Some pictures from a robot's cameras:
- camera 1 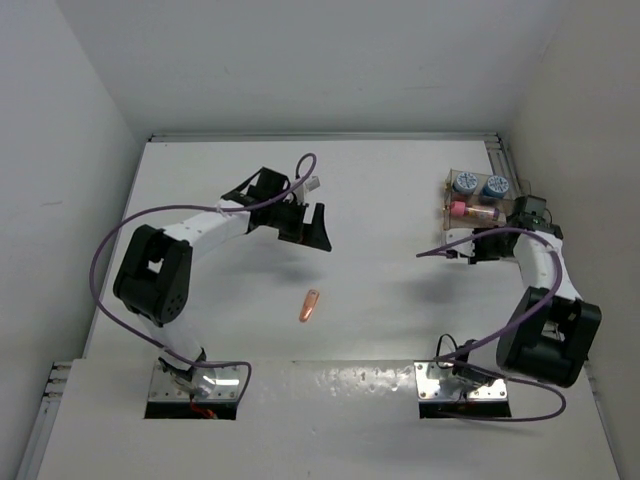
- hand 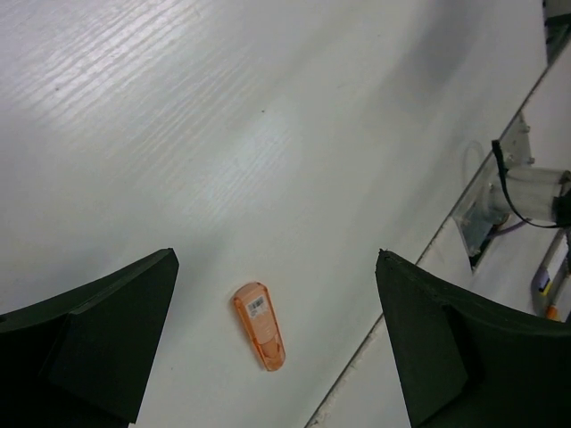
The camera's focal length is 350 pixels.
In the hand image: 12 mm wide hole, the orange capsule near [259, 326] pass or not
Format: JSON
{"answer": false}
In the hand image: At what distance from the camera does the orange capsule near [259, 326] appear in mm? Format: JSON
{"answer_mm": 268}
